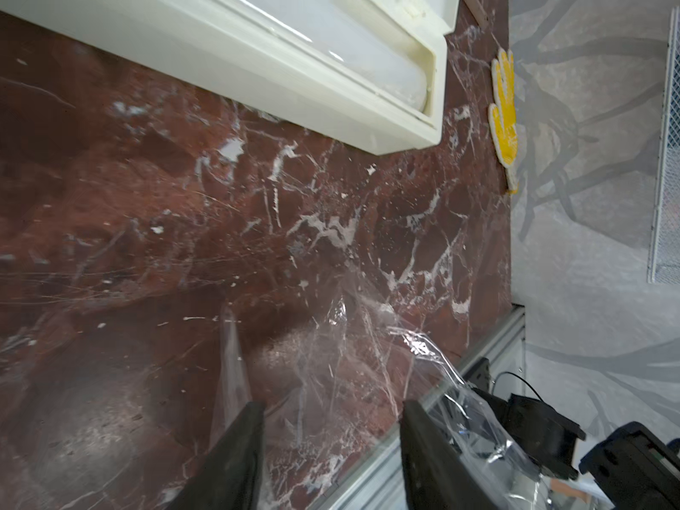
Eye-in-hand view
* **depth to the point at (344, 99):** 195 millimeters
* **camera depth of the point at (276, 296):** 254 millimeters
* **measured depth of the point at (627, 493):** 175 millimeters
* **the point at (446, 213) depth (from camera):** 436 millimeters
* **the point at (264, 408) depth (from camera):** 254 millimeters
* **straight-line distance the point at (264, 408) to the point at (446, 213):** 347 millimeters
